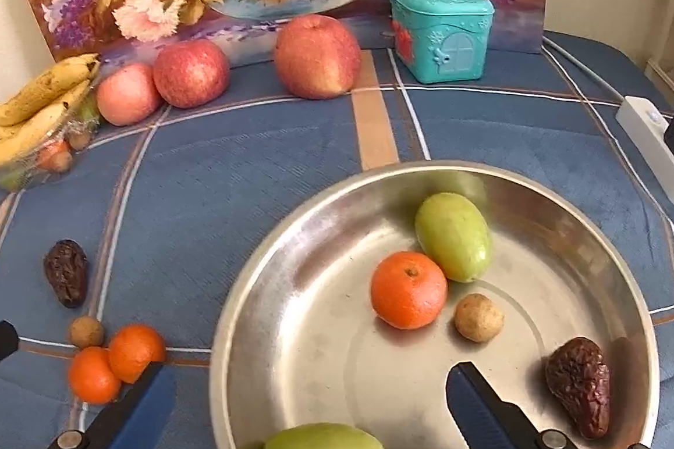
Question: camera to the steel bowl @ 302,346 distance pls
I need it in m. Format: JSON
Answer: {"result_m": 0.189}

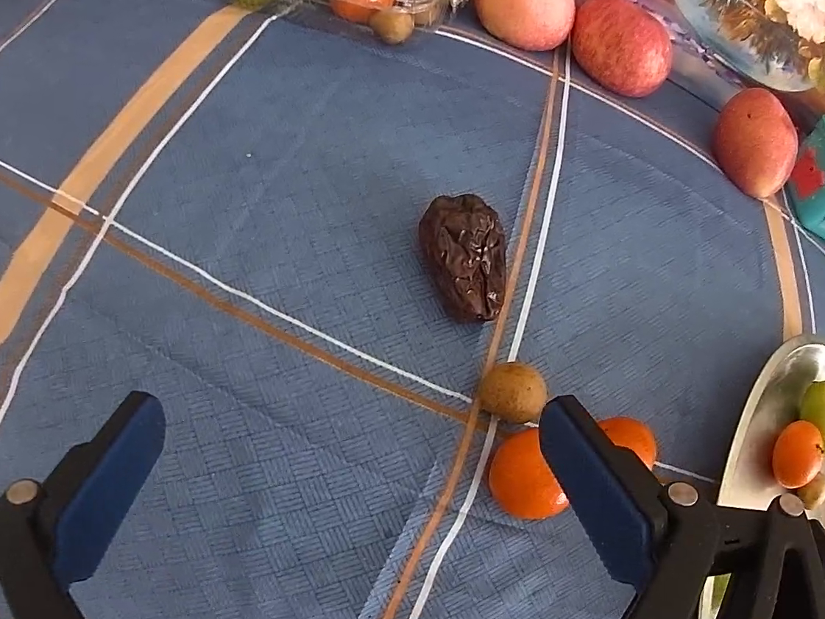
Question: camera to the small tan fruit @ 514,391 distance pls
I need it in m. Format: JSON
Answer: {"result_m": 0.158}

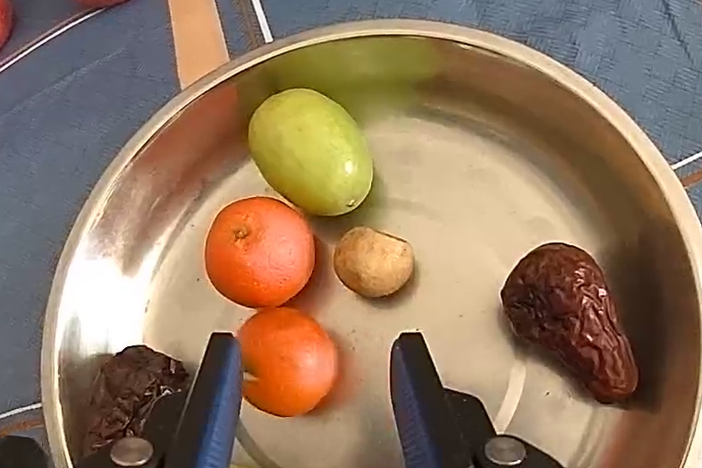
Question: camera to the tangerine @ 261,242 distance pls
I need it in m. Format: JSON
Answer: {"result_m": 0.180}

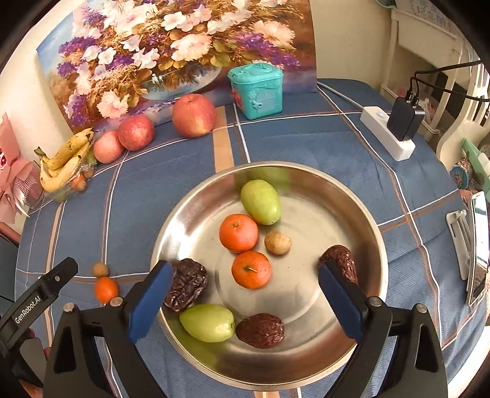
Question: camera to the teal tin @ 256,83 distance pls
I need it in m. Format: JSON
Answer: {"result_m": 0.238}

